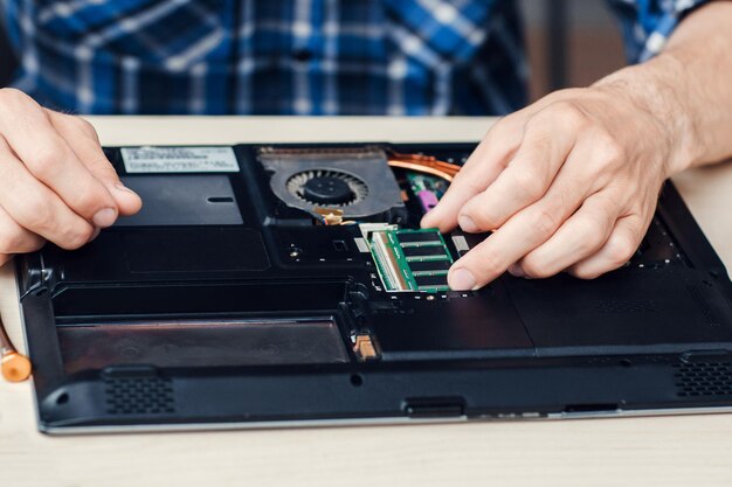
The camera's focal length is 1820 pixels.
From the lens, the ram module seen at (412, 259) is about 88.8 centimetres away.
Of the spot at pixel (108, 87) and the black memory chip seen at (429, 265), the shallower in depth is the black memory chip seen at (429, 265).
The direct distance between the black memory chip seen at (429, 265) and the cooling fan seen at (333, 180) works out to 8.6 centimetres.
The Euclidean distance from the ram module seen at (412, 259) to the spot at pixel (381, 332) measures 6.3 centimetres.
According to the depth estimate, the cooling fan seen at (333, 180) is 94.2 centimetres from the camera.
